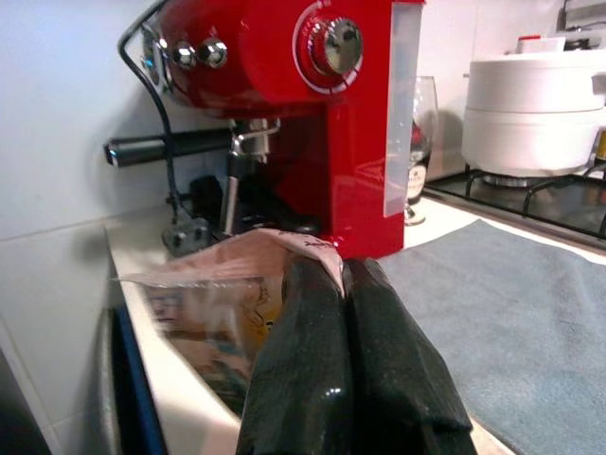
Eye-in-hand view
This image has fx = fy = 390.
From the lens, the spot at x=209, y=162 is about 21.0 inches away.
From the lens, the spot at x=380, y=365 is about 2.4 inches away.
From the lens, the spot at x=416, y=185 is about 23.5 inches away.
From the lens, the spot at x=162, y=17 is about 13.2 inches away.
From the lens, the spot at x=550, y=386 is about 10.4 inches away.
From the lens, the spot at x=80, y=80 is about 17.1 inches away.
